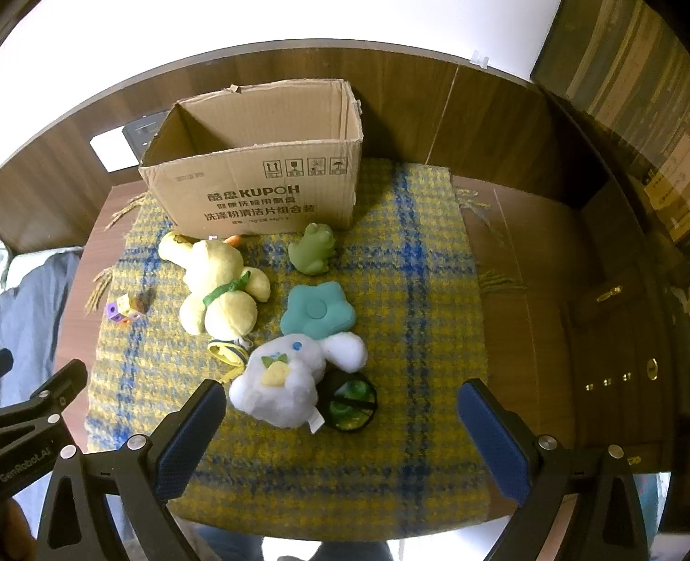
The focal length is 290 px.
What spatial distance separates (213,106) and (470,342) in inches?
14.58

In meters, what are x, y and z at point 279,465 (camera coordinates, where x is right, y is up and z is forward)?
(-0.053, -0.149, 0.189)

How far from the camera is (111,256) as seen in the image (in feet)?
0.861

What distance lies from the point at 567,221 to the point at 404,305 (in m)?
0.338

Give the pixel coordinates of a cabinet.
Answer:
(614, 330)

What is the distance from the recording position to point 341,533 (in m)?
0.160

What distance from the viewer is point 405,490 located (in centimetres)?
18.0

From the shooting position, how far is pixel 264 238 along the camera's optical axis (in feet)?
0.932

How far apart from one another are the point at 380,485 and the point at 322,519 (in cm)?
5.6

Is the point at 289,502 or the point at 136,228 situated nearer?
the point at 289,502

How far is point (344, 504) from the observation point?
6.85 inches

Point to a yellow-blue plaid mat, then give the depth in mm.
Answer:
[407, 306], 260 mm

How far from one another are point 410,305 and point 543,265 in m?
0.220

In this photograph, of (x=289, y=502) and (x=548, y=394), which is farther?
(x=548, y=394)

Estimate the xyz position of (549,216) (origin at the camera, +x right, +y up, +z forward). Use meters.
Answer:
(0.322, 0.106, 0.353)

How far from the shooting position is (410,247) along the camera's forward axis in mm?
292

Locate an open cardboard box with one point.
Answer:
[263, 186]

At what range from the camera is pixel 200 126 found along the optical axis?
0.271m

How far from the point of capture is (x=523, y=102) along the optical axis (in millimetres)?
240

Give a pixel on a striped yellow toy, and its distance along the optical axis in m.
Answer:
[229, 350], 0.205 m

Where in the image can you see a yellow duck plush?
[220,283]

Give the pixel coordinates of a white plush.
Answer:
(287, 381)

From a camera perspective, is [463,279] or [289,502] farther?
[463,279]
